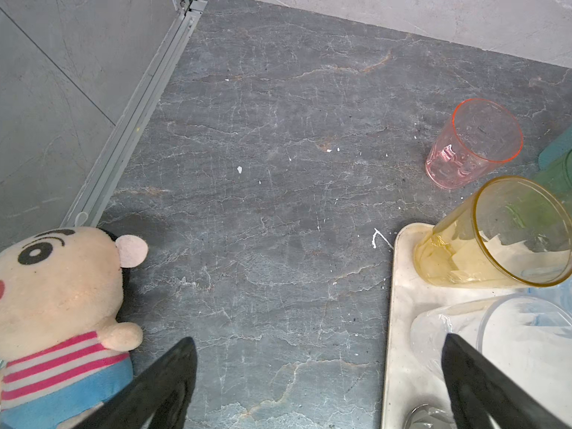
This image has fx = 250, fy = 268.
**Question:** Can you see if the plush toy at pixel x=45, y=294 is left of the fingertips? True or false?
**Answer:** true

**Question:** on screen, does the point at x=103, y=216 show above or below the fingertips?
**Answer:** The point at x=103, y=216 appears above the fingertips in the picture.

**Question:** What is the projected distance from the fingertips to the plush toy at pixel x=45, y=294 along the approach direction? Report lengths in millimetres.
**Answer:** 90mm ahead.

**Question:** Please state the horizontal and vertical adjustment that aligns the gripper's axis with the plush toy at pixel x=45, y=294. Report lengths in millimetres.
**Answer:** The gripper should go 223mm to the left and 58mm down.

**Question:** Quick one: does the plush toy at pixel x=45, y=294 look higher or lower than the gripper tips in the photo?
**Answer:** The plush toy at pixel x=45, y=294 is higher in the photo.

